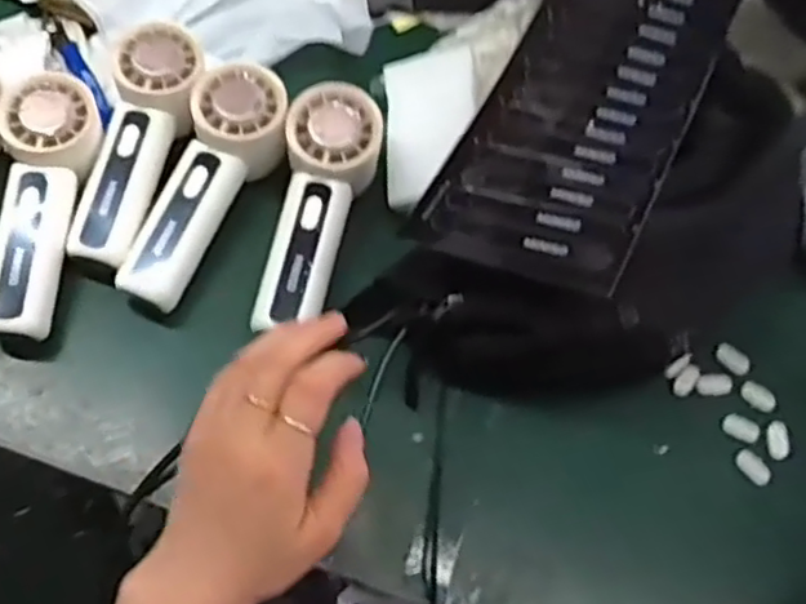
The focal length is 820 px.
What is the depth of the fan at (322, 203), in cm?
49.0
